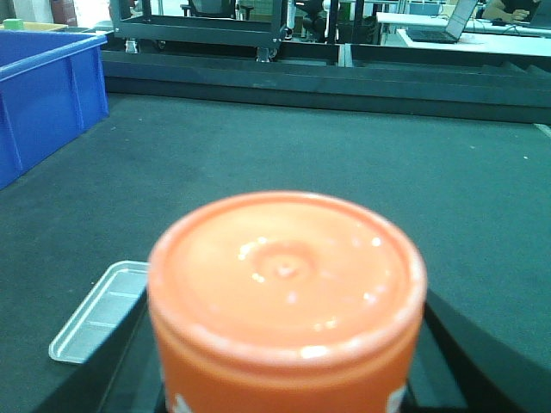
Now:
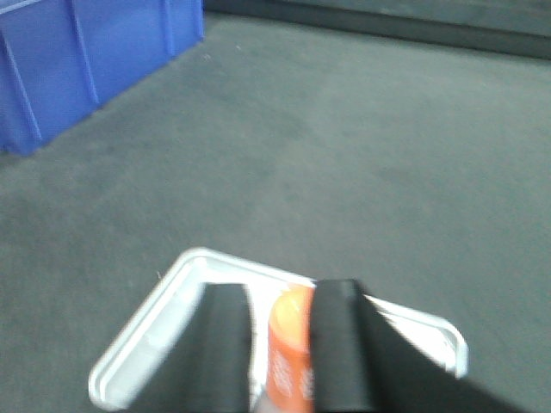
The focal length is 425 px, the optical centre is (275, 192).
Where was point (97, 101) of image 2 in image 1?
[22, 169]
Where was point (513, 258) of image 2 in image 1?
hidden
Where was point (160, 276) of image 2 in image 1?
[94, 283]
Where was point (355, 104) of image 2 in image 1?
[237, 154]
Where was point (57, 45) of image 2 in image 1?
out of view
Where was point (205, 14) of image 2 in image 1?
[108, 95]
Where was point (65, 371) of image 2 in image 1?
[28, 349]
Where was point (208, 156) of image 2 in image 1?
[123, 200]
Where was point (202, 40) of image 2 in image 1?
[108, 116]
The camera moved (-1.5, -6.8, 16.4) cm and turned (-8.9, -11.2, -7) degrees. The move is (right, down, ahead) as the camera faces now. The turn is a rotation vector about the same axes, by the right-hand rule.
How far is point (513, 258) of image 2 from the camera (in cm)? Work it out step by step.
Same point in image 1: hidden, so can't triangulate
Depth by eye ≈ 39.2 cm
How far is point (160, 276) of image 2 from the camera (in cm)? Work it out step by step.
Same point in image 1: (94, 283)
Lens distortion: small
Corrected for the turn = (94, 283) rotated by (8.9, 11.2, 7) degrees = (183, 196)
Parallax in y = 196 - 276 = -80 px
Pixels from centre = 196 - 192 = 4 px
Depth = (focal length × move down - pixels from centre × move ahead) / parallax = (425 × (-6.8) - 4 × 16.4) / (-80) = (-2890 - 65.6) / (-80) = -2955.6 / (-80) = 36.9 cm
